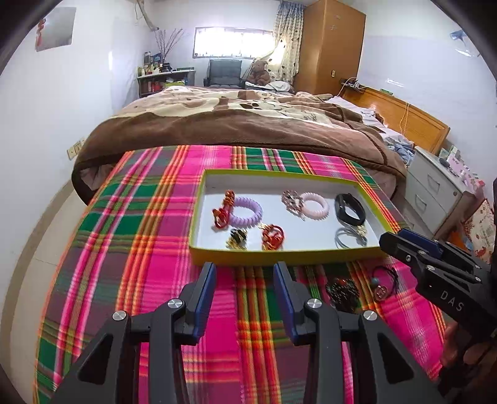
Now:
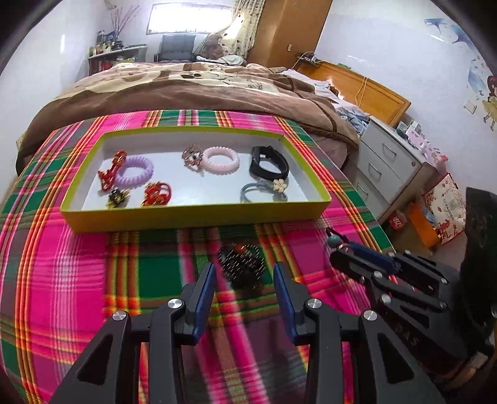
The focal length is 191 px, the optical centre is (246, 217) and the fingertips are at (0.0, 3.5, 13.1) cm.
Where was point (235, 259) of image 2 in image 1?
[339, 290]
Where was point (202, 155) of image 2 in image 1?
[302, 202]
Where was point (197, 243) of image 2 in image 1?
[310, 278]
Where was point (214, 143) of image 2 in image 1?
[305, 189]
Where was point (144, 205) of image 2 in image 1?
[265, 246]
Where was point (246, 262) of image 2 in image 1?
[351, 292]
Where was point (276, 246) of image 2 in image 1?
[361, 279]
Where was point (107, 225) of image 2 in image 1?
[234, 261]
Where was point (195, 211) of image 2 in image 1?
[308, 254]
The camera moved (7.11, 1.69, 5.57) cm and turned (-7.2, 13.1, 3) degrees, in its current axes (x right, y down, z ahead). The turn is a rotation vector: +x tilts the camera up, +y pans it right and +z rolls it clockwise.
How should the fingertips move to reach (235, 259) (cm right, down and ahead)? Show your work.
Match in image 1: (339, 290)
Lens distortion: too large to triangulate
Depth ~ 14.9 cm
Right of the camera = (x - centre x) * depth / focal length = (235 - 246) * 14.9 / 191 = -0.9 cm
Down from the camera = (y - centre y) * depth / focal length = (259 - 217) * 14.9 / 191 = 3.3 cm
From the fingertips = (right, down, depth) - fingertips = (-0.9, 3.3, 14.9) - (0.0, 3.5, 13.1) = (-0.9, -0.2, 1.8) cm
Is that point where the fingertips would close? no
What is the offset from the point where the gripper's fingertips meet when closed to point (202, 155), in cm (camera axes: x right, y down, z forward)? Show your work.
Match in image 1: (302, 202)
Lens distortion: too large to triangulate
Depth ~ 23.4 cm
Right of the camera ~ -5.7 cm
Down from the camera ~ -8.1 cm
From the fingertips = (right, down, depth) - fingertips = (-5.7, -8.1, 23.4) - (0.0, 3.5, 13.1) = (-5.7, -11.6, 10.3) cm
Is that point where the fingertips would close? no
